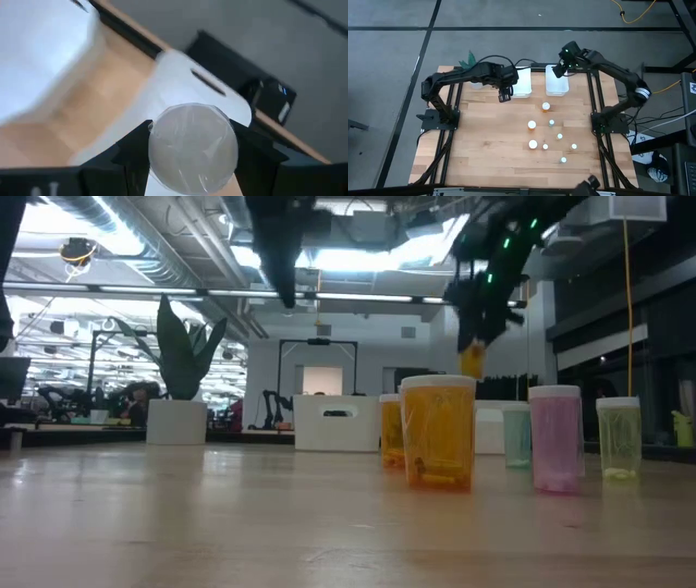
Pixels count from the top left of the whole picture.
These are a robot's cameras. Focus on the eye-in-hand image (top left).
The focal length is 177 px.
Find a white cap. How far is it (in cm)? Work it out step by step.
Location: (193, 147)
Edges: (148, 149), (238, 149)
Apparent span = 238 - 148 = 90 px
True span ≈ 4.3 cm
Distance from the camera = focal length · true span / apparent span = 177 · 4.3 / 90 = 8.5 cm
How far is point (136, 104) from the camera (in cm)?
24.4
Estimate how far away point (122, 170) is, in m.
0.056
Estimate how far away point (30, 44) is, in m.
0.296
